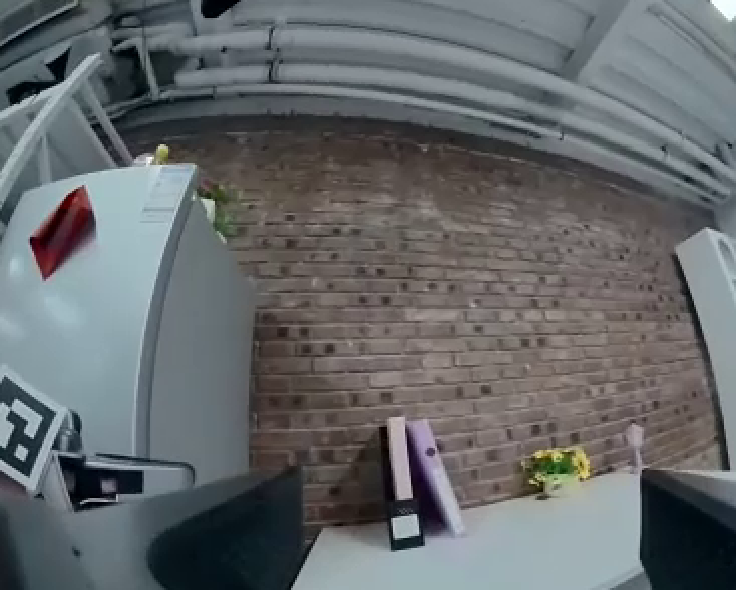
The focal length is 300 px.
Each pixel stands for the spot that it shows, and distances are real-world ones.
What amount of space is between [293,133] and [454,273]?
3.747ft

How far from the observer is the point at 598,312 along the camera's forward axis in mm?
1207

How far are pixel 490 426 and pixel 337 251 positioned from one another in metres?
0.92

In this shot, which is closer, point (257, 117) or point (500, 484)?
point (500, 484)

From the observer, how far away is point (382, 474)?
927 millimetres

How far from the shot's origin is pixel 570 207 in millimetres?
1491

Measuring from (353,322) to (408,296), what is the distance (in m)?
0.24

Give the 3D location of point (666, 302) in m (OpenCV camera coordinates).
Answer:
(1.775, -0.006, 1.255)

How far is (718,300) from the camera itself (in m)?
1.01

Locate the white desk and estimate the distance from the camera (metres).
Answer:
(478, 570), 0.437 metres

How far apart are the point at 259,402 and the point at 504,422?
89.4cm

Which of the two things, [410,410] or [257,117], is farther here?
[257,117]

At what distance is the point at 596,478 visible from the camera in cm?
84.1

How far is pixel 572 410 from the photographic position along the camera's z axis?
1.01 m

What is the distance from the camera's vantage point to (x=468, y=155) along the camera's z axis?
5.236ft

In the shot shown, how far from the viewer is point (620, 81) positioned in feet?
4.58

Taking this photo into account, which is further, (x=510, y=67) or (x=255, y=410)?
(x=510, y=67)

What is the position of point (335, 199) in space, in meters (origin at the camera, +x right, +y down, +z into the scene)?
(-0.154, -0.430, 1.401)
